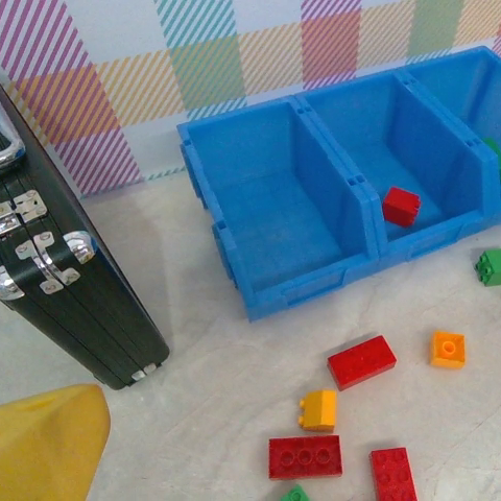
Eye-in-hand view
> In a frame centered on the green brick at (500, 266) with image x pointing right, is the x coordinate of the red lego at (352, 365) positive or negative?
negative
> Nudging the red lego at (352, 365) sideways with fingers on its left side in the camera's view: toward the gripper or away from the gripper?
away from the gripper
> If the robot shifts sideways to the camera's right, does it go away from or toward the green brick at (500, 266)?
toward
